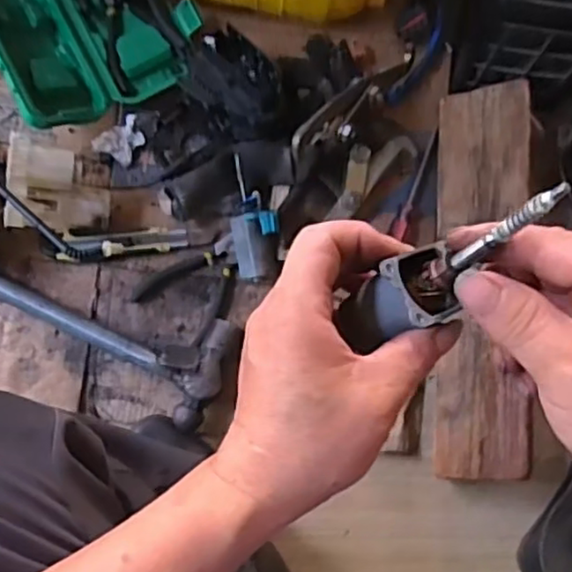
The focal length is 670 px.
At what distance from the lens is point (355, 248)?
29.8 centimetres

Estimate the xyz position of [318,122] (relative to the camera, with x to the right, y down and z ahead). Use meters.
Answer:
(0.030, -0.157, 0.675)

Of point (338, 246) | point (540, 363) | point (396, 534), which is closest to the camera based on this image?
point (540, 363)

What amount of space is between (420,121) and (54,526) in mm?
596

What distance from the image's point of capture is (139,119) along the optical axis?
758mm

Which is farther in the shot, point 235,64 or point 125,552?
point 235,64

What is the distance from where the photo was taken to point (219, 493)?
27.4 centimetres

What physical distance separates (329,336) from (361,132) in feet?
1.764

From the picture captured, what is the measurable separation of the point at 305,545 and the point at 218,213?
37.2 cm

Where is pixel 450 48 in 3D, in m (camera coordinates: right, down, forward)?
(0.182, -0.261, 0.792)

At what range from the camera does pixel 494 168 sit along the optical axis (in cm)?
70.5

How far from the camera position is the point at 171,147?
763 mm

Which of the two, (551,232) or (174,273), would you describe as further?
(174,273)

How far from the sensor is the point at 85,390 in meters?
0.710

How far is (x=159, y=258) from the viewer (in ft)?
2.418

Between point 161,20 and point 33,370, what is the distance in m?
0.415

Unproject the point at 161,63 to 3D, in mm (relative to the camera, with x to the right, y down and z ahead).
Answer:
(-141, -246, 772)

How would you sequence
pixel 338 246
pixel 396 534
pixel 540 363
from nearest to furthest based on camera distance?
pixel 540 363 < pixel 338 246 < pixel 396 534

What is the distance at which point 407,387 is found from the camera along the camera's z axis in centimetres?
28.6

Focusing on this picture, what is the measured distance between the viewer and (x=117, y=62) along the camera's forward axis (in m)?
0.770

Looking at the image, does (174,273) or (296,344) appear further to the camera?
(174,273)

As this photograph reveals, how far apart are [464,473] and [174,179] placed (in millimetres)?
434

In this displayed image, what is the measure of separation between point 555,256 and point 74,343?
566 mm
